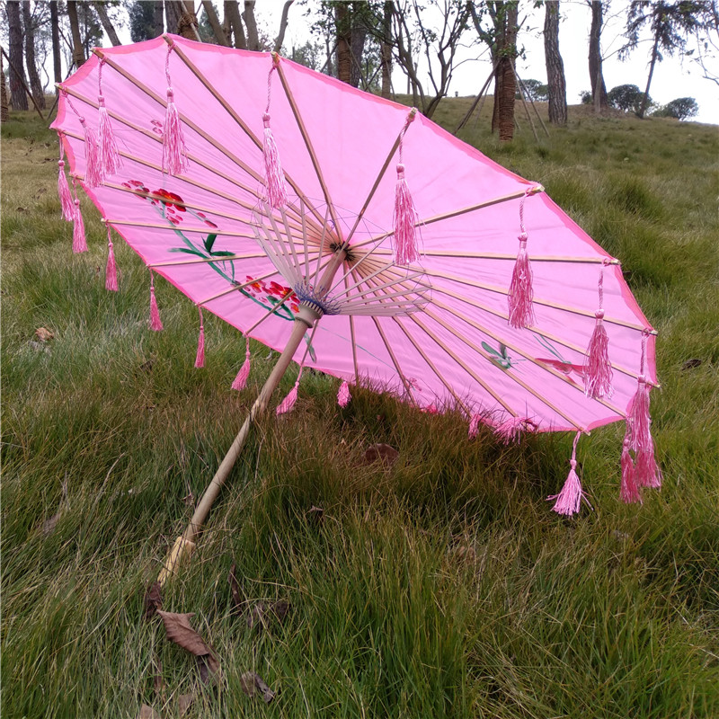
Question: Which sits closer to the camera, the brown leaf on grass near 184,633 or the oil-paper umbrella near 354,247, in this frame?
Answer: The brown leaf on grass.

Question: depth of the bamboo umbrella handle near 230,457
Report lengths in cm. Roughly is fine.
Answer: Around 110cm.

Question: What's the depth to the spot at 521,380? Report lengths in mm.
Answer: Around 1143mm.

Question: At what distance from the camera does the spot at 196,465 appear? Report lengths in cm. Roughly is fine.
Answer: Around 115cm.

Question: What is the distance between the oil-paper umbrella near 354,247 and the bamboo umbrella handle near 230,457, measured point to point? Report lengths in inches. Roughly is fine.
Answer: Around 12in.

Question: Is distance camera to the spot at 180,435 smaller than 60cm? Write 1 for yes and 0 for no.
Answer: 0

